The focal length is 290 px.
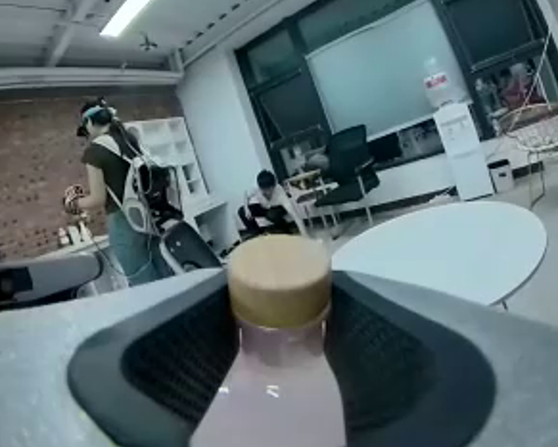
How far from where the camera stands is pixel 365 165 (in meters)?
2.432

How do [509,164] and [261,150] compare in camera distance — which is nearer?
[509,164]

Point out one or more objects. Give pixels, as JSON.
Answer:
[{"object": "tan cap", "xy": [280, 282]}]

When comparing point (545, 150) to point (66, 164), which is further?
point (66, 164)

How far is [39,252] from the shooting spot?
259.2cm

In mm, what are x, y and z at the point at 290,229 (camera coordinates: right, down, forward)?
(130, 71, 3417)

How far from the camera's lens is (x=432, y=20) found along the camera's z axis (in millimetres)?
2268

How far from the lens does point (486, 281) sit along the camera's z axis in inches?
18.49

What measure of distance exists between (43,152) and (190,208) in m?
1.819

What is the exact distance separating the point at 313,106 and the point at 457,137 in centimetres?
178.6

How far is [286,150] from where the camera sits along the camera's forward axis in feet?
12.479

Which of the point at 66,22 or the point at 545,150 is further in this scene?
the point at 66,22

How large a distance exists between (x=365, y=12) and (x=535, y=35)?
6.099 ft

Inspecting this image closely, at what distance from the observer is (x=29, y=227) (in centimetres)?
252.6

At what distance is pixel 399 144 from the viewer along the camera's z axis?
302.7 cm

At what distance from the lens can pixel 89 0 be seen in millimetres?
1676

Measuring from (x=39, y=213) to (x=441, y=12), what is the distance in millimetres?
4693

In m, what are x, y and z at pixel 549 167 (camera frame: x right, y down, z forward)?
(2.411, -0.315, 2.014)
